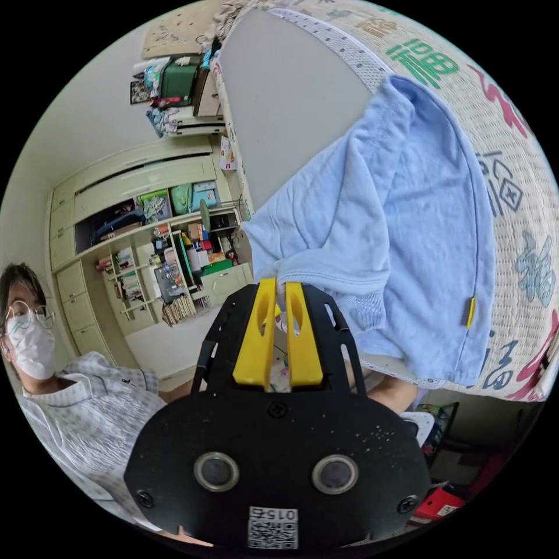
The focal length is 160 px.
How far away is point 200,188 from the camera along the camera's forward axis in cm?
223.0

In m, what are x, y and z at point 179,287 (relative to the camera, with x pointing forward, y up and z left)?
(2.332, -0.046, 1.643)

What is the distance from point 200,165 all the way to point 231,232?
4.249 ft

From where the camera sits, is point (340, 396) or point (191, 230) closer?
point (340, 396)

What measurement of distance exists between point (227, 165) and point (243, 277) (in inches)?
65.92

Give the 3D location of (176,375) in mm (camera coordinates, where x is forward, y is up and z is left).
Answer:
(2667, -1882, 2179)

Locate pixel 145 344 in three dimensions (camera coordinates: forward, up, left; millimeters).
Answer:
(2377, -1146, 2614)

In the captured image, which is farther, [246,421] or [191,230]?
[191,230]

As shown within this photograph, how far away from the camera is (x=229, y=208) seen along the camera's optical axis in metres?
2.340

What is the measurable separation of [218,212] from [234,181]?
53.9cm

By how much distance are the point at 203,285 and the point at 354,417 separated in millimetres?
2615

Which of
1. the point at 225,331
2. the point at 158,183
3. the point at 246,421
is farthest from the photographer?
the point at 158,183

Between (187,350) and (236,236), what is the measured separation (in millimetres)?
2354

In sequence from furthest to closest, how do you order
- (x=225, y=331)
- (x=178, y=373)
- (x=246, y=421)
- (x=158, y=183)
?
(x=178, y=373) → (x=158, y=183) → (x=225, y=331) → (x=246, y=421)

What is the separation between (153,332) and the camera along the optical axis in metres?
2.446

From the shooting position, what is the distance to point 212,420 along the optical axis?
0.040m

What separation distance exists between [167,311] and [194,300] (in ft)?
1.520

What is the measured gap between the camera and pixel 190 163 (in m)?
1.974

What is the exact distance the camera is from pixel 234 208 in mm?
2336

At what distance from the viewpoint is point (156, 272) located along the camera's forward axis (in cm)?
222.6

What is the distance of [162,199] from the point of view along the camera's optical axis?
75.47 inches

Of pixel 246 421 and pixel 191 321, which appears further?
pixel 191 321

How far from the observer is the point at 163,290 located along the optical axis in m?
2.311
